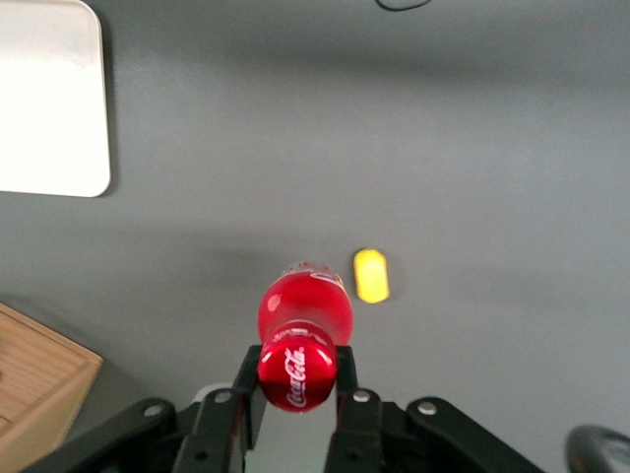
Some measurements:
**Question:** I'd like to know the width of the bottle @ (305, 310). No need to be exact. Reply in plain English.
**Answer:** Something like 4 cm.

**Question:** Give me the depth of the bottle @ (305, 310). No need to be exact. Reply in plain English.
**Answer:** Close to 16 cm.

